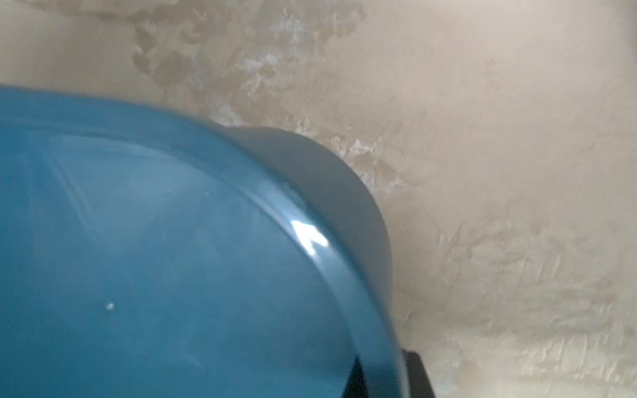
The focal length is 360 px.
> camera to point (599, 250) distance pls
approx. 13.7cm
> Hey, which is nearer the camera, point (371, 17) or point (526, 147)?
point (526, 147)
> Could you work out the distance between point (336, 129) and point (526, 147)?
approx. 9.1cm
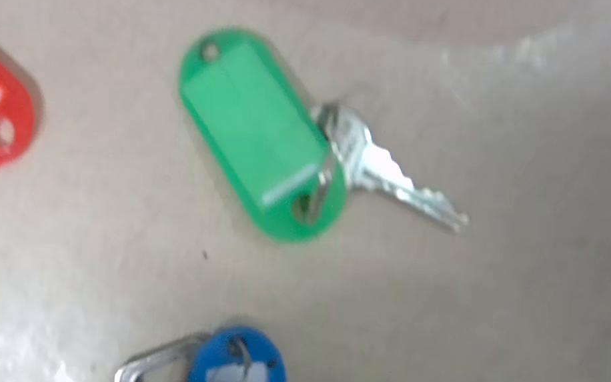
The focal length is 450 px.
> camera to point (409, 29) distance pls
approx. 10.9cm
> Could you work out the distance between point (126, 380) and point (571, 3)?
approx. 12.9cm
